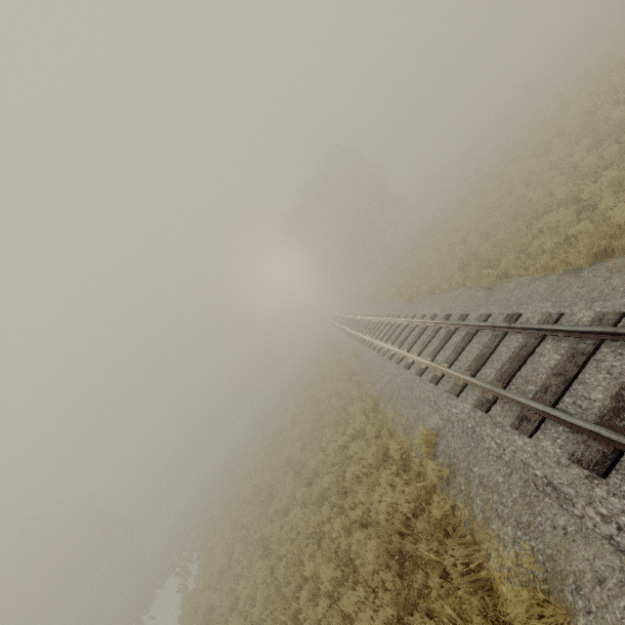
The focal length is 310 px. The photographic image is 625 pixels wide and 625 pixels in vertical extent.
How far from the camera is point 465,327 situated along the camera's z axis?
9281 mm

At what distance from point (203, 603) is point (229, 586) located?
115 inches

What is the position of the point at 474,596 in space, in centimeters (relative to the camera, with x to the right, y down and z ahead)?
(234, 410, 452)

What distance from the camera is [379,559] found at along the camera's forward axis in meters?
6.16

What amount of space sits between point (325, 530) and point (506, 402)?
6.52 meters

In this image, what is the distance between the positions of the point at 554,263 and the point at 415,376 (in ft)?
16.1

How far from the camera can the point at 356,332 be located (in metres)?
25.7

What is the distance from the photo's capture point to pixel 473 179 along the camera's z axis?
29406mm

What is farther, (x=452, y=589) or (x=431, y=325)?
(x=431, y=325)

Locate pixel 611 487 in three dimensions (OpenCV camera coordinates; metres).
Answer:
(3.42, 2.00, 3.57)

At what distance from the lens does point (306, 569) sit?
8.12 metres

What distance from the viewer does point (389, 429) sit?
10219 millimetres

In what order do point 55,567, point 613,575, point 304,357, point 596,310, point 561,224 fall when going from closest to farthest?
1. point 613,575
2. point 596,310
3. point 561,224
4. point 55,567
5. point 304,357

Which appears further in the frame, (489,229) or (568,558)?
(489,229)

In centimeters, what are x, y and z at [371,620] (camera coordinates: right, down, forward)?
(103, 537, 545)

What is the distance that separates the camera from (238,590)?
37.2 ft

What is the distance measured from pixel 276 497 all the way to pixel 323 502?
18.4 feet

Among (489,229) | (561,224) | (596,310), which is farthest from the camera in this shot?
(489,229)

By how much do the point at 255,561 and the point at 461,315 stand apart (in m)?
12.0

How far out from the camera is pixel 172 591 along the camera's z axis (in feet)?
80.1

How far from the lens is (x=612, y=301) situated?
539cm
